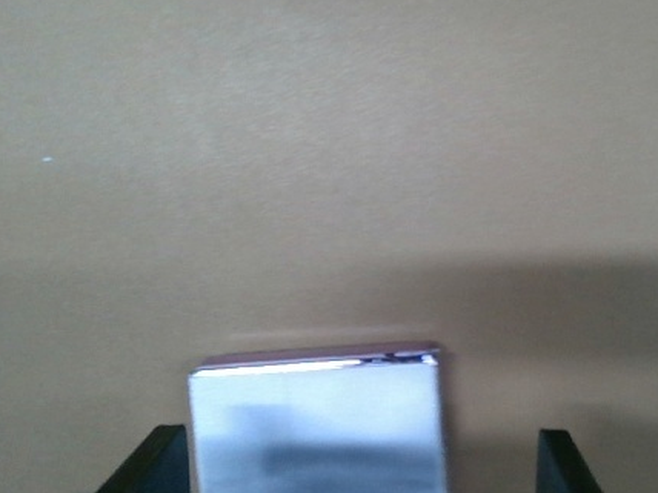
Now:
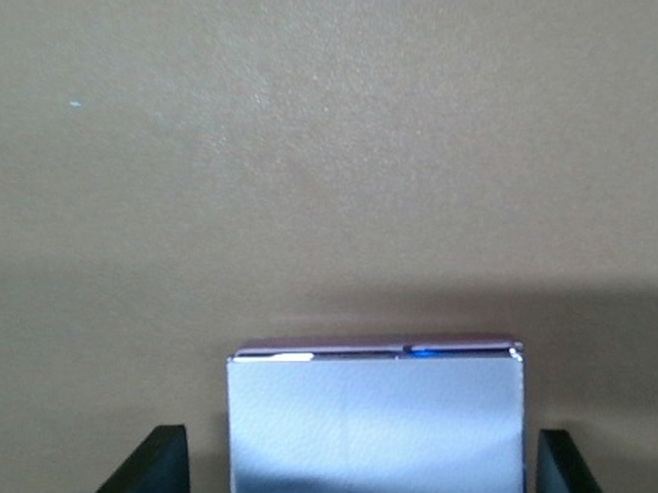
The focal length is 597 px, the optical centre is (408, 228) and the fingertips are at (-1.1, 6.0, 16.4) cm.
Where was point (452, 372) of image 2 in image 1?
[377, 378]
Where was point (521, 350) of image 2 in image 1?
[441, 353]
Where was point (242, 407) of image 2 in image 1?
[204, 415]
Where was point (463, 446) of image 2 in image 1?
[389, 438]
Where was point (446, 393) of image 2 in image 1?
[373, 396]
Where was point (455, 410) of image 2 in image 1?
[382, 409]
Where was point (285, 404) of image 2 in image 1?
[240, 410]
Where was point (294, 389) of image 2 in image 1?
[246, 397]
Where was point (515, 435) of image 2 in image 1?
[433, 427]
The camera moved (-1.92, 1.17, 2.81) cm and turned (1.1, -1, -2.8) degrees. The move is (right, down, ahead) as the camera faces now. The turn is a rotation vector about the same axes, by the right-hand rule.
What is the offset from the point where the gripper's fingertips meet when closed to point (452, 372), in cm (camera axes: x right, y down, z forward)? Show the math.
Match in image 1: (377, 378)
Lens distortion: small
Without the rotation = (377, 378) rotated by (-1.1, 1, 2.8) degrees = (380, 389)
Shift in x = 380 − 452 = -72 px
Pixels from centre = 380 − 408 = -28 px
Depth = (focal length × move right − pixels from centre × move ahead) ÷ shift = (597 × (-1.92) − (-28) × 2.81) ÷ (-72) = (-1146.24 − (-78.68)) ÷ (-72) = -1067.56 ÷ (-72) = 14.8 cm
Right of the camera = (x − centre x) × depth ÷ focal length = (452 − 408) × 14.8 ÷ 597 = 1.1 cm
Down from the camera = (y − centre y) × depth ÷ focal length = (372 − 228) × 14.8 ÷ 597 = 3.6 cm
Offset = (right, down, depth) − fingertips = (1.1, 3.6, 14.8) − (-1.1, 6.0, 16.4) = (2.2, -2.4, -1.6) cm
If I closed now, would that point be between the fingertips? no
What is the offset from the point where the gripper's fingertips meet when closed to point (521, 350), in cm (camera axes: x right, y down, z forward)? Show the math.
Match in image 1: (441, 353)
Lens distortion: small
Without the rotation = (441, 353) rotated by (-1.1, 1, 2.8) degrees = (445, 367)
Shift in x = 445 − 521 = -76 px
Pixels from centre = 445 − 408 = 37 px
Depth = (focal length × move right − pixels from centre × move ahead) ÷ shift = (597 × (-1.92) − 37 × 2.81) ÷ (-76) = (-1146.24 − 103.97) ÷ (-76) = -1250.21 ÷ (-76) = 16.5 cm
Right of the camera = (x − centre x) × depth ÷ focal length = (521 − 408) × 16.5 ÷ 597 = 3.1 cm
Down from the camera = (y − centre y) × depth ÷ focal length = (350 − 228) × 16.5 ÷ 597 = 3.4 cm
Offset = (right, down, depth) − fingertips = (3.1, 3.4, 16.5) − (-1.1, 6.0, 16.4) = (4.2, -2.6, 0.1) cm
If I closed now, would that point be between the fingertips? no
